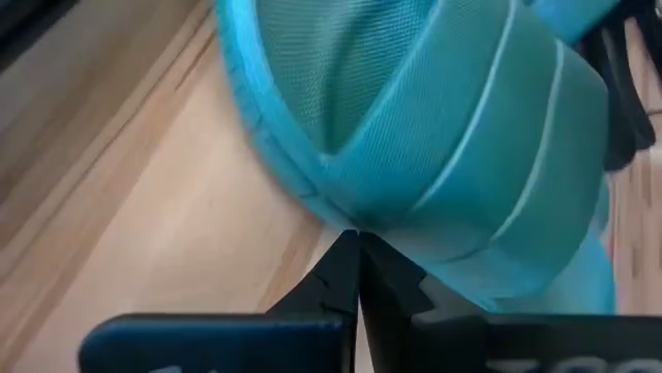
<question>Please estimate how far the surface at 460,217 lies from the green slide @ 434,135. Tell me briefly.</question>
<answer>Approximately 3.1 centimetres.</answer>
<question>Please estimate how far the surface at 393,102 lies from the surface at 404,136. Tell me briefly.</question>
<answer>Approximately 1.2 centimetres.</answer>
<question>Please estimate how far the surface at 121,67 lies from the surface at 297,109. Tell me briefly.</question>
<answer>Approximately 4.8 centimetres.</answer>
<question>Please estimate how far the surface at 228,180 lies from the surface at 487,257. Tell me briefly.</question>
<answer>Approximately 10.2 centimetres.</answer>
<question>Has the surface at 121,67 got more than 4.3 centimetres of space between it and the camera?</question>
<answer>yep</answer>
